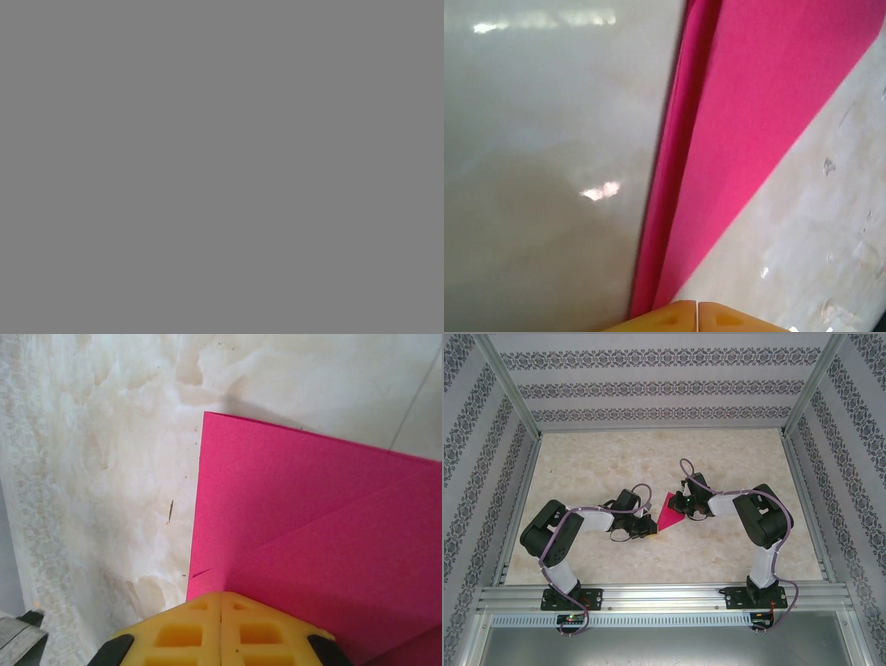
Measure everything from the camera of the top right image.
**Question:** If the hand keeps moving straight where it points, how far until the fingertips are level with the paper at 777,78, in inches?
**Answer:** 1.2 in.

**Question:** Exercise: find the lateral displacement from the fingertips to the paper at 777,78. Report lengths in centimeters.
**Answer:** Right by 2.0 cm.

